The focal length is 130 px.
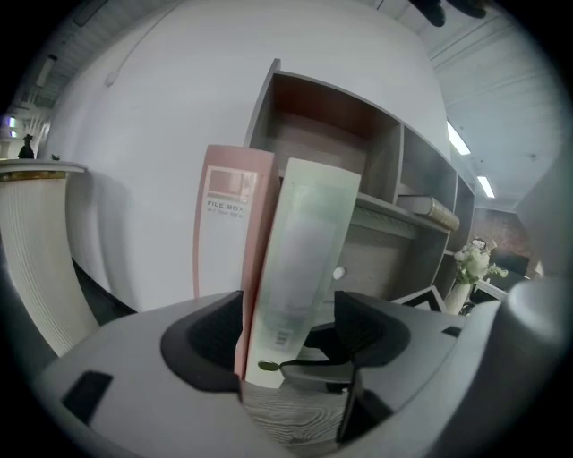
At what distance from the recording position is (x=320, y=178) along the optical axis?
0.313 ft

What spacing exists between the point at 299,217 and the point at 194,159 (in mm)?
398

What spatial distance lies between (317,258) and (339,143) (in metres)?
0.371

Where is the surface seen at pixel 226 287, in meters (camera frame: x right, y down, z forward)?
(-0.058, 0.054, 0.113)

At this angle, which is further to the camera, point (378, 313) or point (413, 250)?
point (413, 250)

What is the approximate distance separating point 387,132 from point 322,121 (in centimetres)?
17.4

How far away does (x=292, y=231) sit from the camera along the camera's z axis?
0.336 ft

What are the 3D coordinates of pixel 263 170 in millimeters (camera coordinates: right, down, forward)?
(-18, -43, 94)

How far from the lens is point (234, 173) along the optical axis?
0.094 m

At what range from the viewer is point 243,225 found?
0.100m

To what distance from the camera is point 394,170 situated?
0.792 feet

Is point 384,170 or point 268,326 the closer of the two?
point 268,326

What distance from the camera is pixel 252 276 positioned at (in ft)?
0.356

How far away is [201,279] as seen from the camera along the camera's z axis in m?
0.110

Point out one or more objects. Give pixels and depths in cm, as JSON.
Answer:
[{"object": "pink box", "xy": [224, 233], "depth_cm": 10.1}]

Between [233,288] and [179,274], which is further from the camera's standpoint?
[179,274]

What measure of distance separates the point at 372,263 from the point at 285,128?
1.641 ft

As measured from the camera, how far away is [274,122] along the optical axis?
30.6 cm
